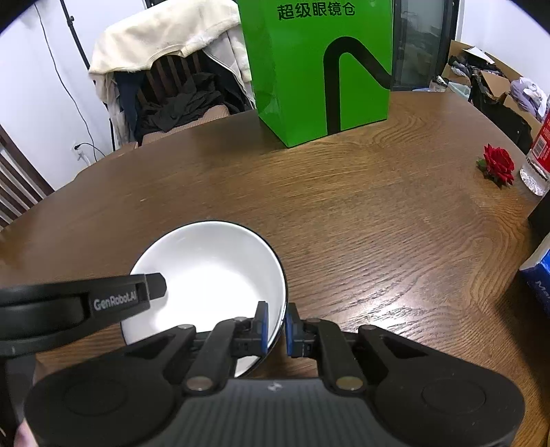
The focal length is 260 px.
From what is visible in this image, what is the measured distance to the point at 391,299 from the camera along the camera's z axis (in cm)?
19.4

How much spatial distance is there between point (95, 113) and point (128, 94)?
566 millimetres

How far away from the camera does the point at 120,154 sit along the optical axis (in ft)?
2.833

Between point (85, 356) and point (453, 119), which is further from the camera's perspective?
point (453, 119)

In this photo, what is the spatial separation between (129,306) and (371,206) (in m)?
0.228

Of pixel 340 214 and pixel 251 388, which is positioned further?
pixel 340 214

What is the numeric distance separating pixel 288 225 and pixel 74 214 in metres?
0.330

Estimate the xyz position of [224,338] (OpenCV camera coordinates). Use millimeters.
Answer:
(-17, 31, 82)

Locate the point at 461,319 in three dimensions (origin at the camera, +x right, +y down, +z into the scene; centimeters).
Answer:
(16.2, 6.2, 17.3)

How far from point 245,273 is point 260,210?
0.102 metres

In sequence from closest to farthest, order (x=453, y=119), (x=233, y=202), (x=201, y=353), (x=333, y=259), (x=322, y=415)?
(x=322, y=415), (x=201, y=353), (x=333, y=259), (x=233, y=202), (x=453, y=119)

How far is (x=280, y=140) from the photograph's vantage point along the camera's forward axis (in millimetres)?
316

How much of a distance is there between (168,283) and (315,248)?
0.127 metres

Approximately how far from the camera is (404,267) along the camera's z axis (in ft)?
0.677

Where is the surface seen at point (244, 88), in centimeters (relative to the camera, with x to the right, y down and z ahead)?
(-13.2, -67.4, 92.3)

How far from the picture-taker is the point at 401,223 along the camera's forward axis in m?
0.230

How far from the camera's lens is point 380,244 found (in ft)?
0.725

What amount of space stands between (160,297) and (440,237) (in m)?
0.254

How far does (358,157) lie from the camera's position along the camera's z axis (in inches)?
11.16

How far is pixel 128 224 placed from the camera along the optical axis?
0.273m

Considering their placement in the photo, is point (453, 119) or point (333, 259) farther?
point (453, 119)

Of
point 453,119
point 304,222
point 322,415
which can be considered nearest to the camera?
point 322,415

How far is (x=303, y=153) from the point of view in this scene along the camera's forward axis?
0.296 metres
